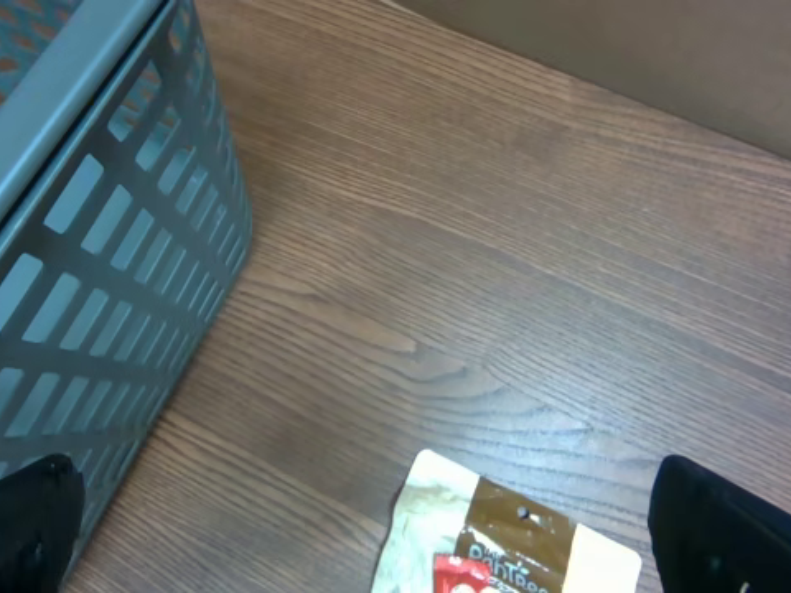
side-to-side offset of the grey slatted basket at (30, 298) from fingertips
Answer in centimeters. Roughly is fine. left 11 cm
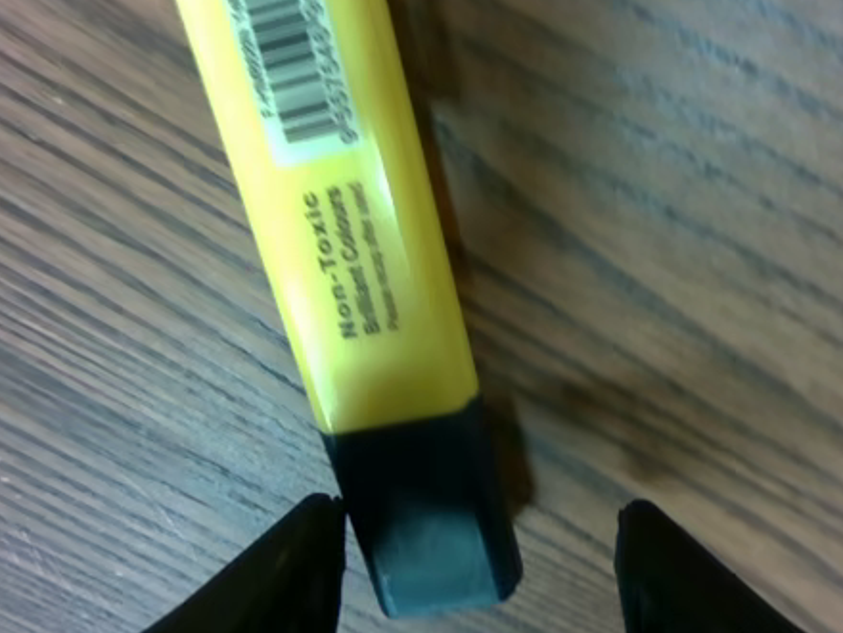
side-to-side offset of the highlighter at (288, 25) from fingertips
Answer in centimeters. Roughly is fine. left 2 cm
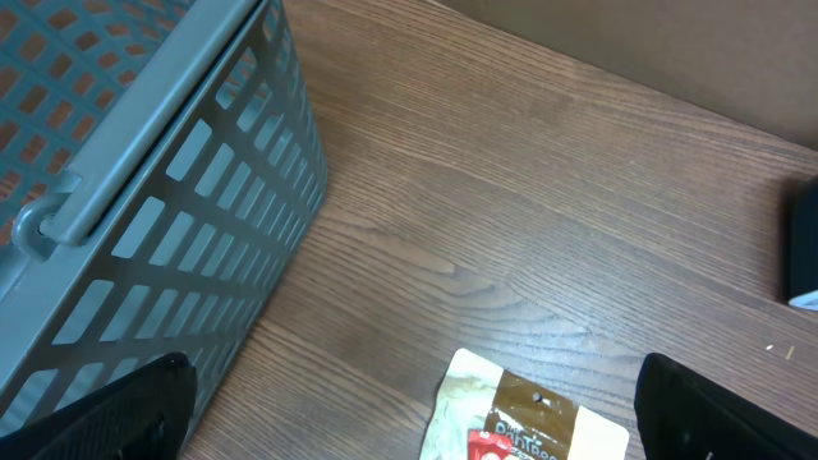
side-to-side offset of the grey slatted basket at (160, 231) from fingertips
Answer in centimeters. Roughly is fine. left 11 cm
